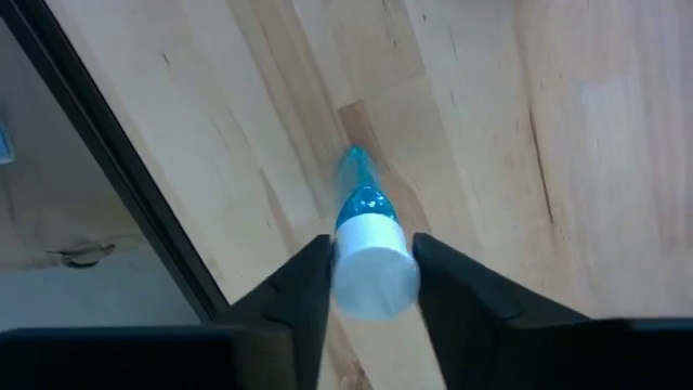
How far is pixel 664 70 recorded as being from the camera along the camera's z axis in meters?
0.157

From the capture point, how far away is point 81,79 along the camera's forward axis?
0.160 m

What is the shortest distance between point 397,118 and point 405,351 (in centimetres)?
13.9

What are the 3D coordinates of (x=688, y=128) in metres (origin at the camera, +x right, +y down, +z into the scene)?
(0.163, -0.030, 0.165)

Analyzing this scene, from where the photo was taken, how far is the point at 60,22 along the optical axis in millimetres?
153

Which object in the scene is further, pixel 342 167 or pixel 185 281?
pixel 185 281

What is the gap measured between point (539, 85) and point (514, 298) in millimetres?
129

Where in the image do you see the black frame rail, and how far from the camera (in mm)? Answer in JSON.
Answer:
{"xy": [119, 184], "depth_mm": 175}

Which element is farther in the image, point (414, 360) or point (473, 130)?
point (414, 360)

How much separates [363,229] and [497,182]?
109 mm

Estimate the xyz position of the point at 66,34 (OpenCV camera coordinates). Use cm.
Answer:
(-12.4, -7.0, 15.5)

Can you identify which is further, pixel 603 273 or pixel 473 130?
pixel 603 273

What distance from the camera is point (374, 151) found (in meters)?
0.171

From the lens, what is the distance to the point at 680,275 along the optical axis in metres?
0.191

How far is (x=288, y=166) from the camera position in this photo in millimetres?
174

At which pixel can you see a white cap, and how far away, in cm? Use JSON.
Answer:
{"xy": [368, 249], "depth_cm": 8.6}

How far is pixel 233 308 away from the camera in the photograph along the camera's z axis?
2.45 inches

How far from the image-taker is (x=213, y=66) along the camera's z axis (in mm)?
159
